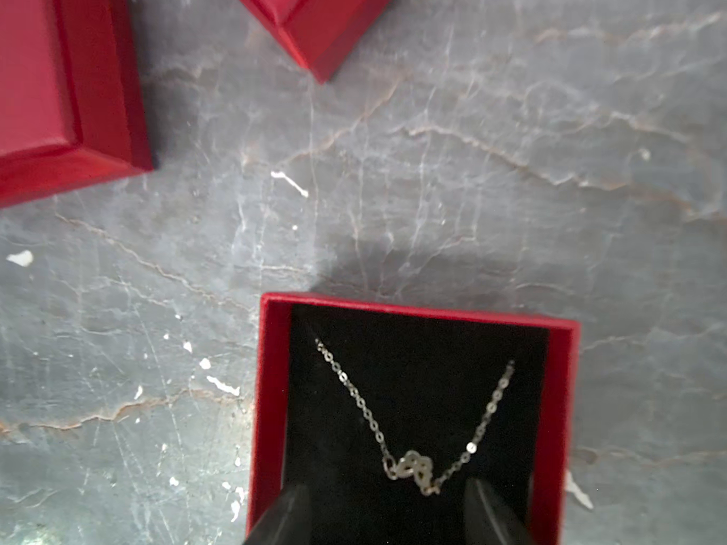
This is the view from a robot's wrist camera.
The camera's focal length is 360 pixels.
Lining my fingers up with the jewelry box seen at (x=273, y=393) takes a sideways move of 37 millimeters left.
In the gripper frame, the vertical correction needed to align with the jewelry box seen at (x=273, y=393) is 10 millimeters up.
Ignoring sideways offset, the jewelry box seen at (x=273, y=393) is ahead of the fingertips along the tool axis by 27 millimeters.
